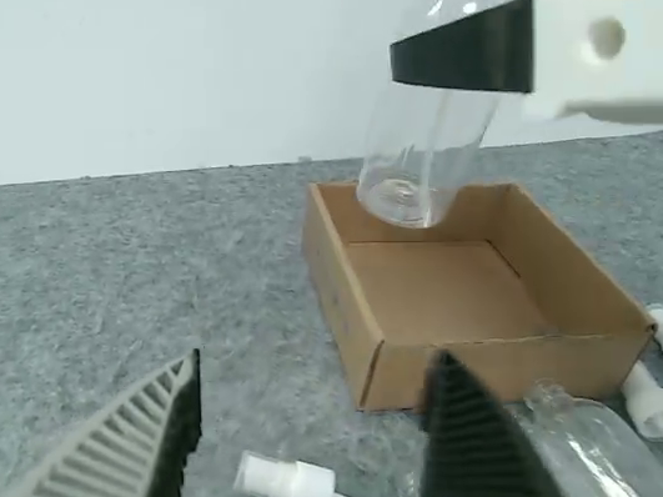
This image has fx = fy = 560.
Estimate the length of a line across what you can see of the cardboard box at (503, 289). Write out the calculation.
True size ≈ 16.9 cm
Edge pixels: (319, 298), (614, 284)
Size in pixels = √((614 − 319)² + (298 − 284)²) = 295 px
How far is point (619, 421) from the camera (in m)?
0.310
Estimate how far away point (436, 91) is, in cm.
20.9
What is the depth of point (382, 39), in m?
0.491
